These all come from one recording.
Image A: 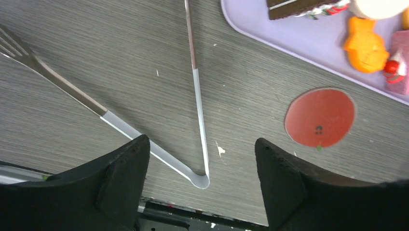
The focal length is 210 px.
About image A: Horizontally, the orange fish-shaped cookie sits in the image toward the right.
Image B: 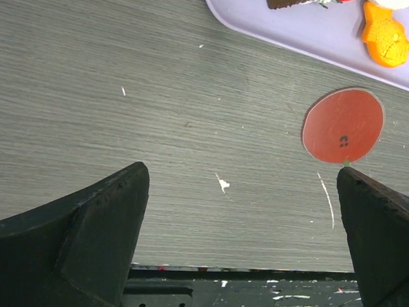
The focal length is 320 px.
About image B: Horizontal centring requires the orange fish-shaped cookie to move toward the left.
